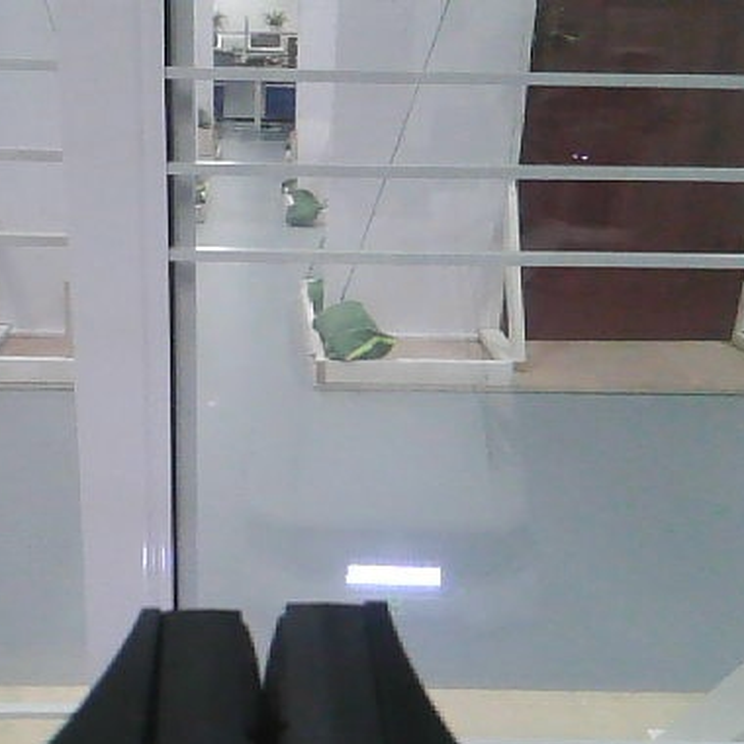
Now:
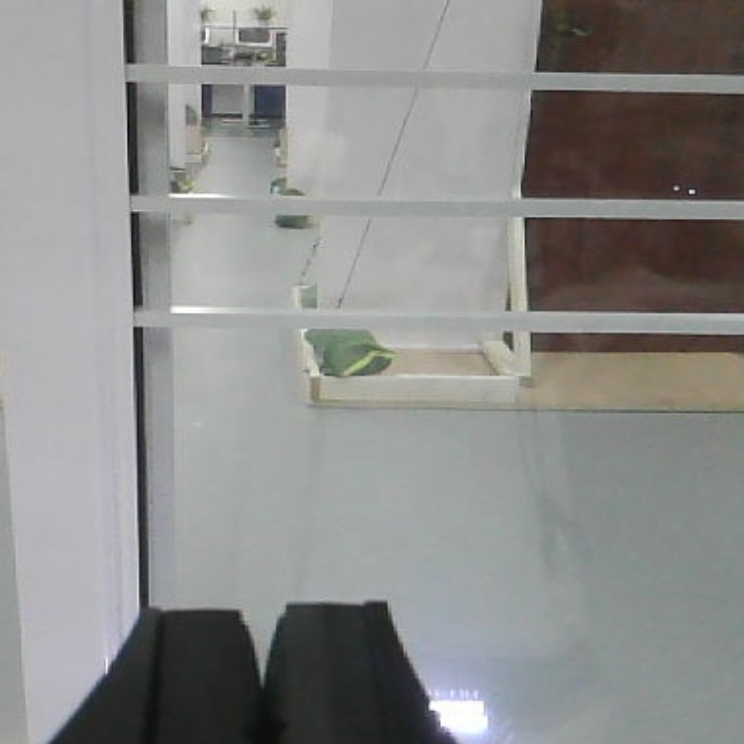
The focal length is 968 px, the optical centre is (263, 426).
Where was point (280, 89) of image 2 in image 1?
[291, 89]
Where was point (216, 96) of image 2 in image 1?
[228, 101]
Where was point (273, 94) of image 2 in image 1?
[283, 97]
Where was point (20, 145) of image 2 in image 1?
[66, 139]
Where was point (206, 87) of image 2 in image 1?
[219, 88]
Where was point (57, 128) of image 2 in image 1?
[98, 124]
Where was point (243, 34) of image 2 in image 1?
[255, 39]
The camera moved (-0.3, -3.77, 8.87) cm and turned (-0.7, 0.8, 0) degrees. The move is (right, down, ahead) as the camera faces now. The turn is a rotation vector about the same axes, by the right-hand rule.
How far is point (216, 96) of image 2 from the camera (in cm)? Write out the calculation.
In image 1: (228, 101)
Lens distortion: small
Without the rotation = (228, 101) rotated by (0.7, -0.8, 0) degrees = (214, 88)
Disparity in y = 88 − 96 = -8 px, too small to triangulate
Depth ≈ 52.0 cm
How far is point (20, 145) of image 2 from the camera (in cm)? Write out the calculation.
In image 1: (66, 139)
Lens distortion: small
Without the rotation = (66, 139) rotated by (0.7, -0.8, 0) degrees = (51, 125)
Disparity in x = 51 − 20 = 31 px
Pixels from centre = 51 − 263 = -212 px
Depth = (focal length × move right − pixels from centre × move ahead) / disparity = (968 × (-0.3) − (-212) × 8.87) / 31 = (-290.4 − (-1880.44)) / 31 = 1590.04 / 31 = 51.3 cm
